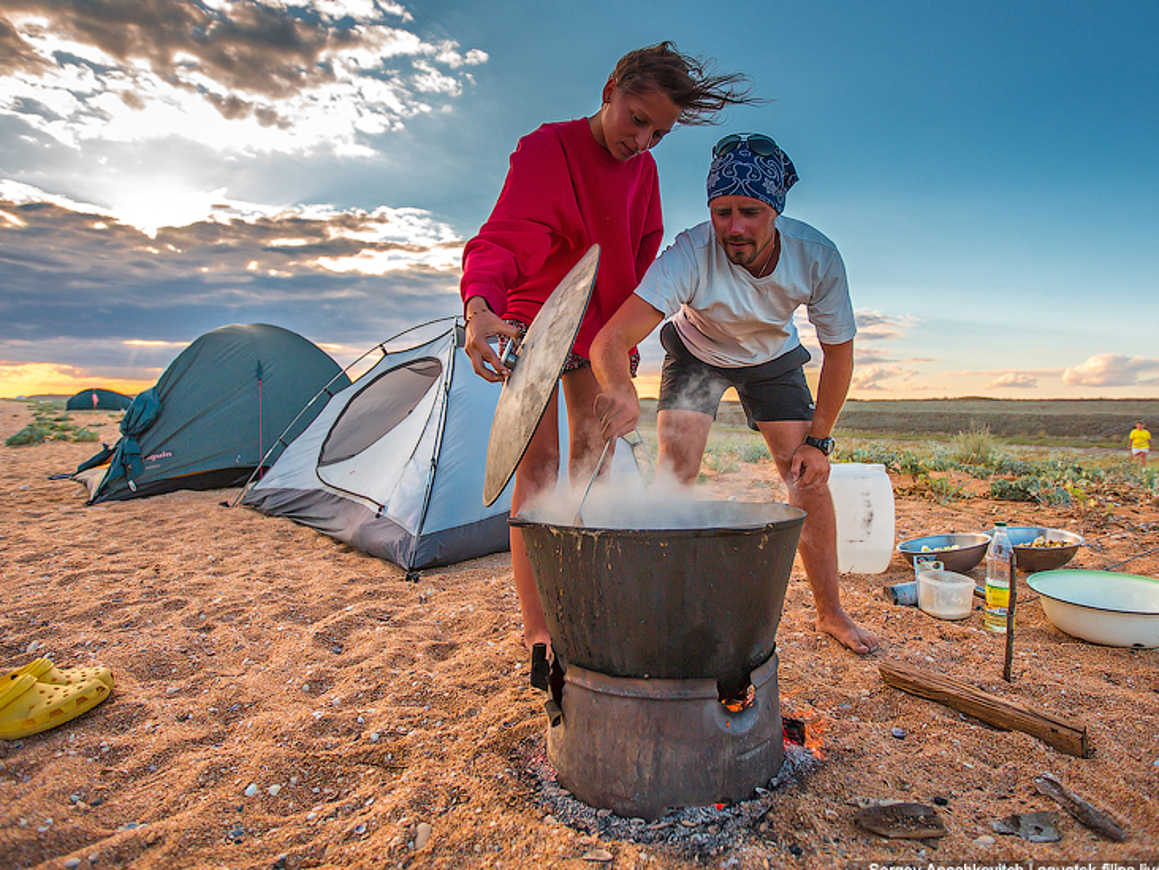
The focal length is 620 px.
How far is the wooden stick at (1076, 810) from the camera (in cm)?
144.2
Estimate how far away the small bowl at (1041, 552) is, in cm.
309.4
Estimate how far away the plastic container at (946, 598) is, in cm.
283.8
